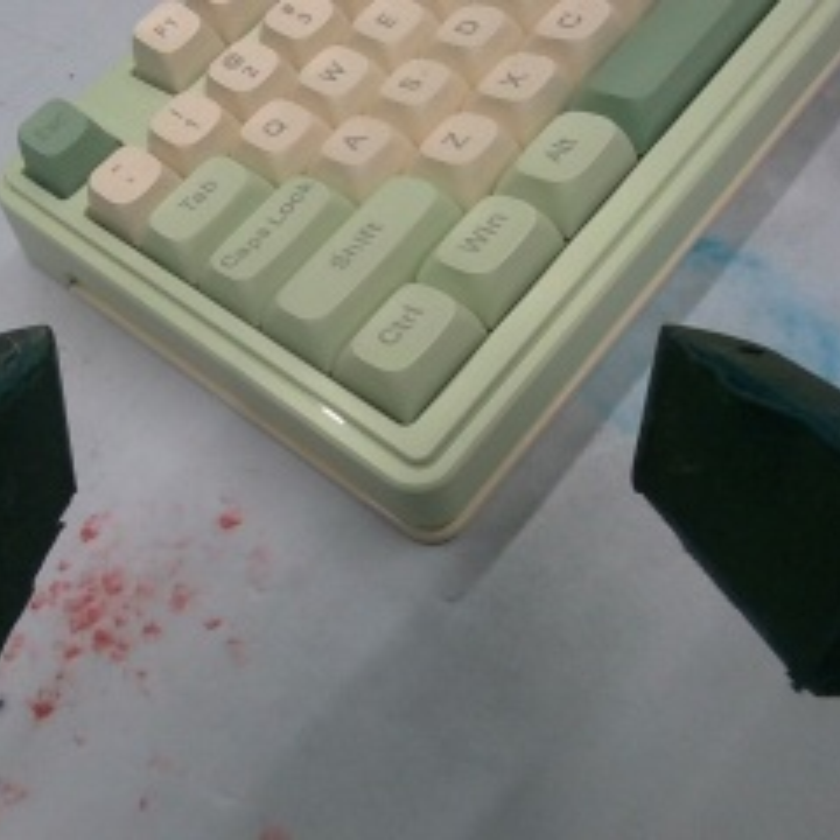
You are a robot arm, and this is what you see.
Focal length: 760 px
Q: Judging by the image, how wide do you think the Ctrl key at <404, 355> is? Use inches. Leave out the unit.
A: 0.9
